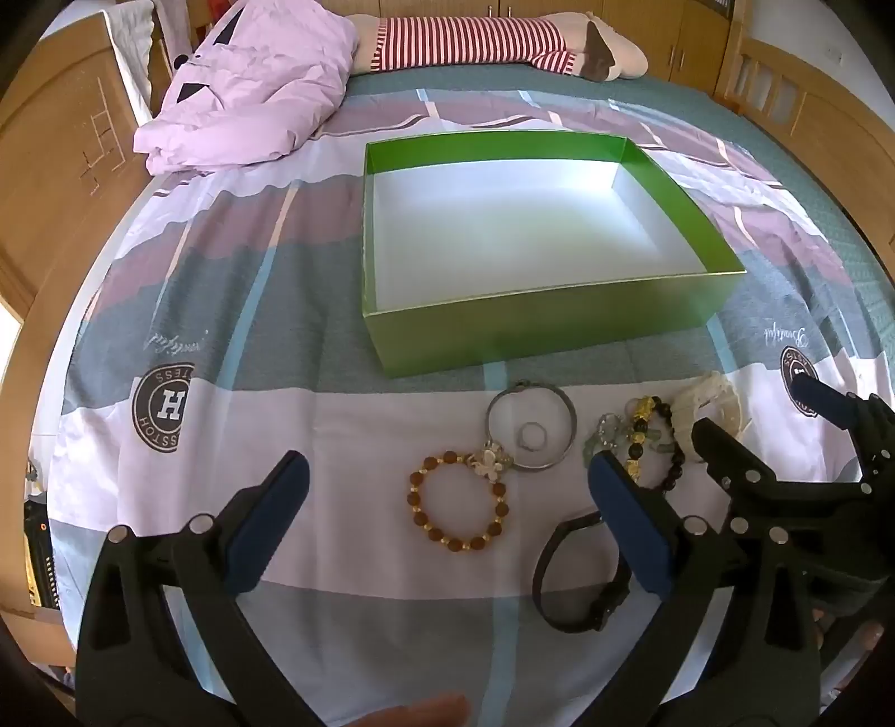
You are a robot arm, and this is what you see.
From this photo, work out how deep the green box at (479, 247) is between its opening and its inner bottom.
2.8 inches
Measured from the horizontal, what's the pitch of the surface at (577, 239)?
0 degrees
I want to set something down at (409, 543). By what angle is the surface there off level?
0 degrees
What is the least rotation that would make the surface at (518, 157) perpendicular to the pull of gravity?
88 degrees
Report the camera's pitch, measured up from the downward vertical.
28 degrees
